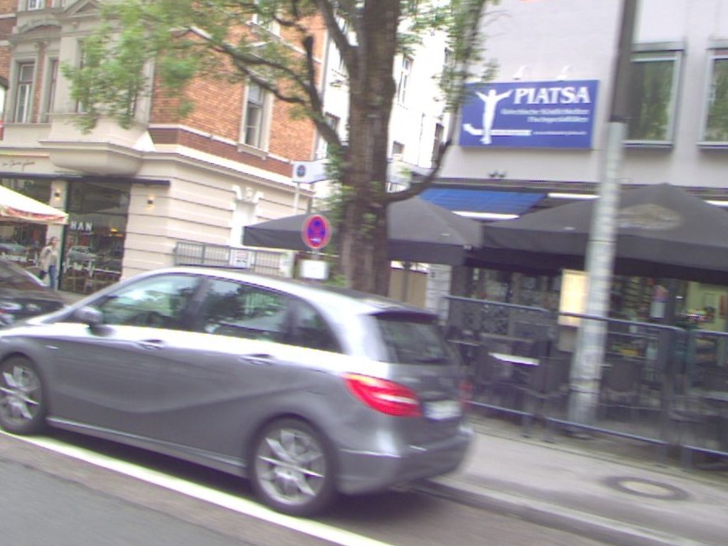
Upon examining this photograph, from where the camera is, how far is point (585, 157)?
17.1m

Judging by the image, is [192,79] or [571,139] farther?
[571,139]

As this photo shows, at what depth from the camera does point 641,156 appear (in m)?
16.5

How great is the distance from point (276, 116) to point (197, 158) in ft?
13.9

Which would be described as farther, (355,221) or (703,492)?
(355,221)

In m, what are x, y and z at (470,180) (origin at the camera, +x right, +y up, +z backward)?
(2.18, 1.82, -16.87)

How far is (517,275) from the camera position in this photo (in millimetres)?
17904

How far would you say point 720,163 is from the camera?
15.7 metres

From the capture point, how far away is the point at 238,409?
561 cm

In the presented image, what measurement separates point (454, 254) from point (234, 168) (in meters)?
15.1

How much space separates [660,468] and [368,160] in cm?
524

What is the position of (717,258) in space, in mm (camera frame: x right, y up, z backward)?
(4159, 168, -9735)

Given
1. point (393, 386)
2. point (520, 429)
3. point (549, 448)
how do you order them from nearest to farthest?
point (393, 386)
point (549, 448)
point (520, 429)

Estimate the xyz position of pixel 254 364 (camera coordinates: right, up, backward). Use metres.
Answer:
(-0.76, -0.60, -5.65)

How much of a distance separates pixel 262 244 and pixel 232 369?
24.7 ft

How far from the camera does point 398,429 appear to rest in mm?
5296

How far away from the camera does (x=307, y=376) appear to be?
211 inches

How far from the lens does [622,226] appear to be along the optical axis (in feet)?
34.7

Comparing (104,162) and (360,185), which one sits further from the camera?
(104,162)

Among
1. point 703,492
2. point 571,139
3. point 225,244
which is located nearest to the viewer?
point 703,492

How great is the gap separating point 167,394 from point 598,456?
4879 mm

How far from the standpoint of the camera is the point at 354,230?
11.1 meters

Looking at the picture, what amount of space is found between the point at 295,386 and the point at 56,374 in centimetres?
221
